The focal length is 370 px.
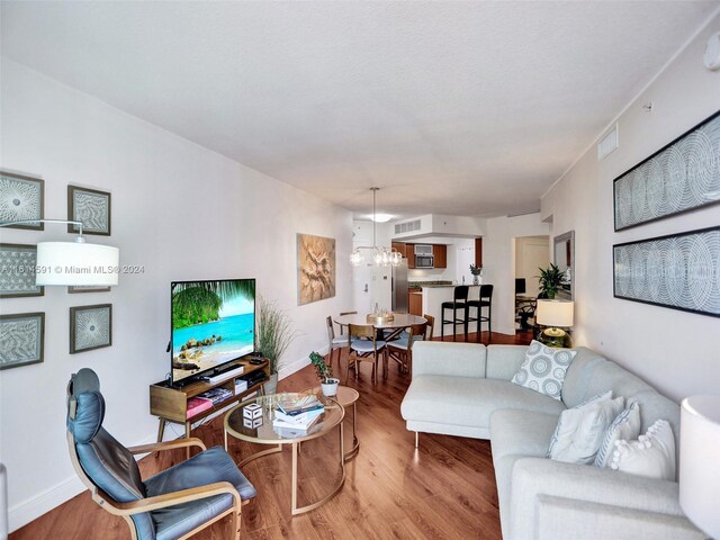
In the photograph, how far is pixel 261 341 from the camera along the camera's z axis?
3.96m

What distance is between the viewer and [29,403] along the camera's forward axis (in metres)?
2.18

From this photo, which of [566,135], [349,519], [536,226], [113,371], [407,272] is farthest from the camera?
[407,272]

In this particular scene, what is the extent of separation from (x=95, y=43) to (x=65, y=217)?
3.55 feet

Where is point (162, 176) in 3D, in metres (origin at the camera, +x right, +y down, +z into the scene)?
(-1.67, -0.80, 3.12)

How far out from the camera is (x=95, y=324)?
8.36 ft

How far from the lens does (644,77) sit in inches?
88.0

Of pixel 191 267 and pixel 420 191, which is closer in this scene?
pixel 191 267

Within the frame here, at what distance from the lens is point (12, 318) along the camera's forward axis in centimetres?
208

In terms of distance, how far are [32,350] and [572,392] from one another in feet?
11.7

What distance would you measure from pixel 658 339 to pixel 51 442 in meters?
3.78

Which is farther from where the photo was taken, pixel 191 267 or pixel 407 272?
pixel 407 272

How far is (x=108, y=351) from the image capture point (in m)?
2.67

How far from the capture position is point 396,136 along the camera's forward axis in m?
3.21

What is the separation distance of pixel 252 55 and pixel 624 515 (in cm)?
265

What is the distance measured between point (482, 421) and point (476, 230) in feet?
19.7

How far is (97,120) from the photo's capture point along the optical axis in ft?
8.48

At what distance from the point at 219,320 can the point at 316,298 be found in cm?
259

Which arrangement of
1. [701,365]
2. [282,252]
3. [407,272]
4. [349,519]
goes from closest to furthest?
[701,365] < [349,519] < [282,252] < [407,272]

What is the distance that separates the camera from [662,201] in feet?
7.02

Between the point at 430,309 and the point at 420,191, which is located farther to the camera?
the point at 430,309

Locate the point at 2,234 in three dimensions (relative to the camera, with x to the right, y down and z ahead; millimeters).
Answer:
(-1994, -198, 2055)

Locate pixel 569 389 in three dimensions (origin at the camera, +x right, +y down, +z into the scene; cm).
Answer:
(157, 90, 276)
